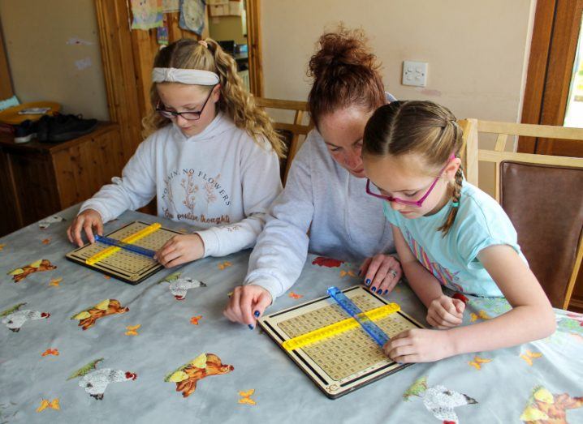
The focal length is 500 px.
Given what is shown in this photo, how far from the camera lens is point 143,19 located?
2.61 metres

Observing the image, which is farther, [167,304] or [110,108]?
[110,108]

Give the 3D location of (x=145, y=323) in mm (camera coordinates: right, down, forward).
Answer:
(-291, 224, 1000)

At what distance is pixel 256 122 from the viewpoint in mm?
1570

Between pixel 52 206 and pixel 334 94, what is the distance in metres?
2.14

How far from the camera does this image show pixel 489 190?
2.15 metres

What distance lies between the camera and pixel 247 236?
1.31 metres

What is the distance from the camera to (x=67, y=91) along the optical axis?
2.93 meters

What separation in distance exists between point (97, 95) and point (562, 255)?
250 cm

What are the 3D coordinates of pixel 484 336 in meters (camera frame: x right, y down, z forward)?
(0.32, 0.21, 0.84)

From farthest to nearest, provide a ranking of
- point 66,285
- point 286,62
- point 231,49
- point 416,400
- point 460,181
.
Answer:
point 231,49 → point 286,62 → point 66,285 → point 460,181 → point 416,400

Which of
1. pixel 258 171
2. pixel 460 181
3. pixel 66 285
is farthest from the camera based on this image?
pixel 258 171

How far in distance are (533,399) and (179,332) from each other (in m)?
0.62

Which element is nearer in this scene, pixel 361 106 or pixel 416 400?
pixel 416 400

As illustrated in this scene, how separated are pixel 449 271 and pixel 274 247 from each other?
0.40 metres

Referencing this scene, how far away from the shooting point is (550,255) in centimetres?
134

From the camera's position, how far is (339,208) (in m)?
1.31

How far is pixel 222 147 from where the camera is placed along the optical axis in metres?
1.58

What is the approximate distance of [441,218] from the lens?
3.30 ft

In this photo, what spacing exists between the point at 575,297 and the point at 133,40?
247cm

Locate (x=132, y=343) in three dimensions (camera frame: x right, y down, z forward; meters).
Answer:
(-0.30, 0.25, 0.94)

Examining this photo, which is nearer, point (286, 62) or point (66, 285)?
point (66, 285)

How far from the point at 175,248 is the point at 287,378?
19.9 inches
